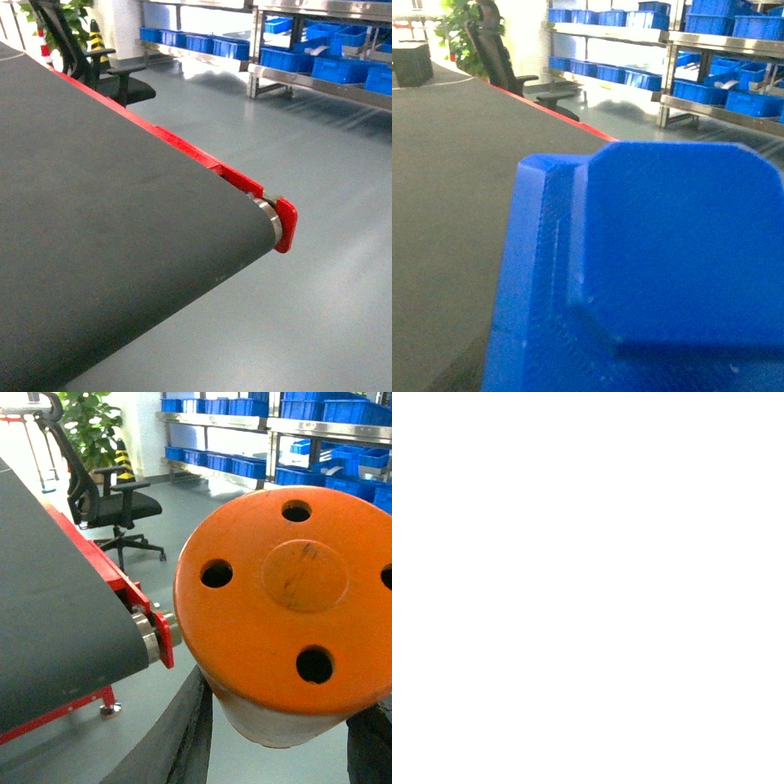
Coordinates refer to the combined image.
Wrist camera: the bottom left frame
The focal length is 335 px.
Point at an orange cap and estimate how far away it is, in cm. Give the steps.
Location: (305, 604)
Opposite edges: (306, 487), (306, 714)
Apparent size = 714 − 487 = 227 px
Real size ≈ 4.5 cm
Distance from the camera = focal length × real size ÷ apparent size = 335 × 4.5 ÷ 227 = 6.6 cm
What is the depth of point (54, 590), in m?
0.558
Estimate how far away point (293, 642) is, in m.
0.062
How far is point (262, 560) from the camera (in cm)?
6.4
